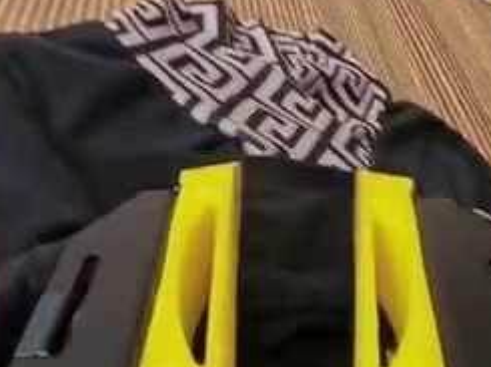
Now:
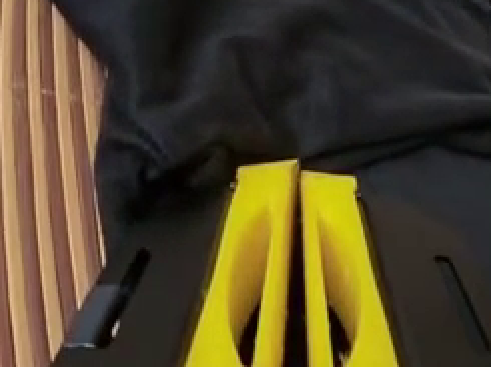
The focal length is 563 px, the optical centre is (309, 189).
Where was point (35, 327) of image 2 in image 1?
out of view
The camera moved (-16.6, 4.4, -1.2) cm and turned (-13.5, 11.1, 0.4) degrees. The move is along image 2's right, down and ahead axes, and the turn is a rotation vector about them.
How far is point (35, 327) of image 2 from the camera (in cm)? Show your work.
Same point in image 1: out of view, so can't triangulate
Depth ≈ 13.2 cm
